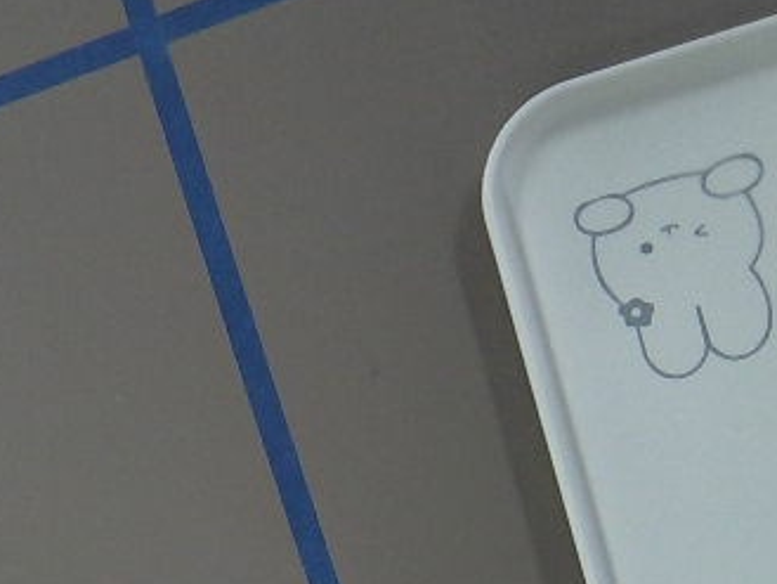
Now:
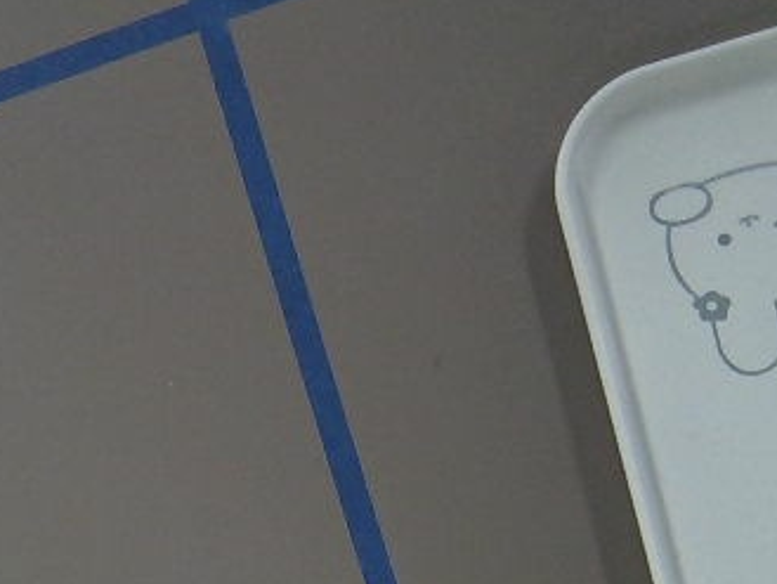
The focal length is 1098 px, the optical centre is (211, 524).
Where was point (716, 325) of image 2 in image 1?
[641, 330]
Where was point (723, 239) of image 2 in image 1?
[646, 248]
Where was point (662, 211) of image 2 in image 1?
[586, 222]
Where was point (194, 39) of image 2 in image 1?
[135, 61]
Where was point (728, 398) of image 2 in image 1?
[654, 400]
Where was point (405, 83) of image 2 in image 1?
[337, 103]
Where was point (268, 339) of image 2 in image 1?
[210, 351]
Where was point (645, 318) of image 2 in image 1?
[573, 324]
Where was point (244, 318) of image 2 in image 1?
[187, 331]
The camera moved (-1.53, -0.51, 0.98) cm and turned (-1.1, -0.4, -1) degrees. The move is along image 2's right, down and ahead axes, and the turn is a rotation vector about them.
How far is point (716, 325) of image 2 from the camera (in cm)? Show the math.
Match in image 1: (641, 330)
Lens distortion: small
With the camera's turn undone = (641, 330) rotated by (1.1, 0.4, 1) degrees = (655, 315)
Parallax in x = 655 - 716 = -61 px
Pixels from centre = 655 - 211 = 444 px
Depth = (focal length * move right - pixels from centre * move ahead) / parallax = (1098 * (-1.53) - 444 * 0.98) / (-61) = (-1679.94 - 435.12) / (-61) = -2115.06 / (-61) = 34.7 cm
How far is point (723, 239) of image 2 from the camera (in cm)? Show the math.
Match in image 1: (646, 248)
Lens distortion: small
With the camera's turn undone = (646, 248) rotated by (1.1, 0.4, 1) degrees = (662, 232)
Parallax in x = 662 - 723 = -61 px
Pixels from centre = 662 - 211 = 451 px
Depth = (focal length * move right - pixels from centre * move ahead) / parallax = (1098 * (-1.53) - 451 * 0.98) / (-61) = (-1679.94 - 441.98) / (-61) = -2121.92 / (-61) = 34.8 cm
